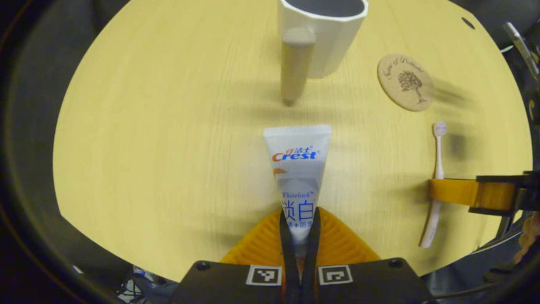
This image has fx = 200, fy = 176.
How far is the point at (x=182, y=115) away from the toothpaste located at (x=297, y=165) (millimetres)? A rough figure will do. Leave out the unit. 179
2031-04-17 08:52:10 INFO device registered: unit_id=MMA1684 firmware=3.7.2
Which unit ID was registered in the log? MMA1684
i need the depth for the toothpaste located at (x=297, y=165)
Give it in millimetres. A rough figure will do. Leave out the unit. 124
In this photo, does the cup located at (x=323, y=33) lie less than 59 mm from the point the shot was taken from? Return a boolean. false
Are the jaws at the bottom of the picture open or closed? Closed, or nearly so, at the tube.
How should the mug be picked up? By its handle, keeping it upright.
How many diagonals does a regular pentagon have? A regular pentagon has five diagonals.
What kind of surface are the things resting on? They are on a light, yellowish wood-look tabletop.
